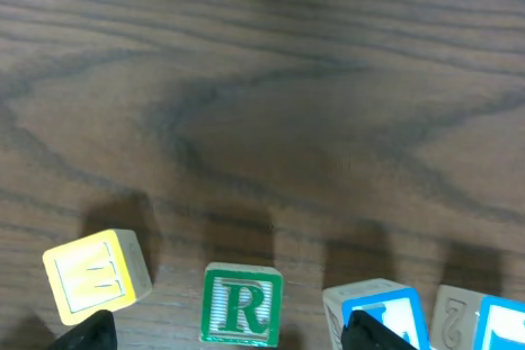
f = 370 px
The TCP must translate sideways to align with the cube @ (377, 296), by 59 mm to the right.
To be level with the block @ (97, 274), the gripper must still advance 43 mm.
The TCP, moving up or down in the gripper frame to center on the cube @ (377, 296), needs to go 21 mm down.
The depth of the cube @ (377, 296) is 139 mm.
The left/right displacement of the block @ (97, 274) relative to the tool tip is 49 mm to the left.
